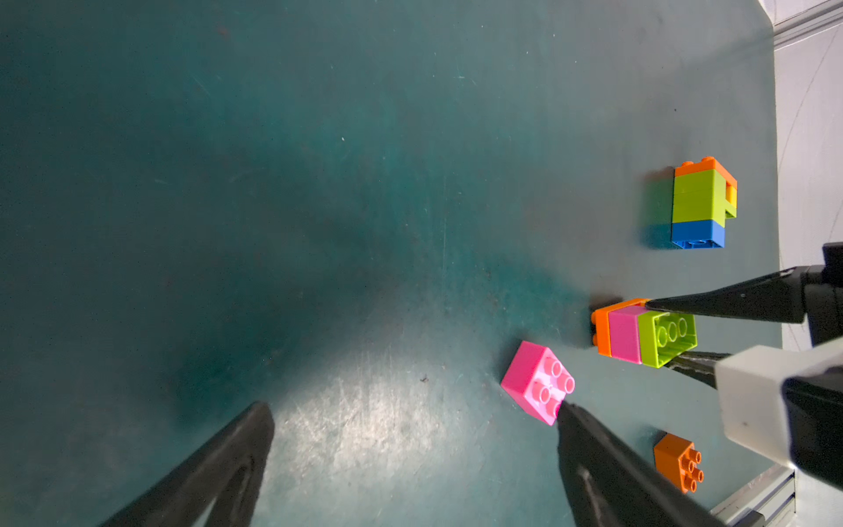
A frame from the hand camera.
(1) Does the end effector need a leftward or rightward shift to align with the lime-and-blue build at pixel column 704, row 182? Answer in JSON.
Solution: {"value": "right"}
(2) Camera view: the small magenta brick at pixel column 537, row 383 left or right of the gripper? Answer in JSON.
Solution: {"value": "right"}
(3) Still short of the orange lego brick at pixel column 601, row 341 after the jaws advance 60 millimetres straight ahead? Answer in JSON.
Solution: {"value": true}
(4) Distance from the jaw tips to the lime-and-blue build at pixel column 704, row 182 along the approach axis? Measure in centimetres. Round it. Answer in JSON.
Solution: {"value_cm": 22}
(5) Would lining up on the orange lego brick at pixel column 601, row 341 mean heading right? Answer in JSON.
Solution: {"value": true}
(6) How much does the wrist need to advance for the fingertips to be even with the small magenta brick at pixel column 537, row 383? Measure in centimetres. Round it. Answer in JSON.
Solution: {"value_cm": 6}
